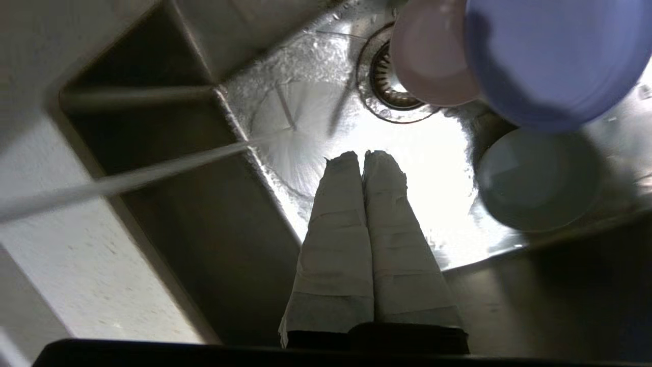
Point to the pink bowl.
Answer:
[431,56]

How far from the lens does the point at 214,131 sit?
45.0 centimetres

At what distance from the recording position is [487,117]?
39.2cm
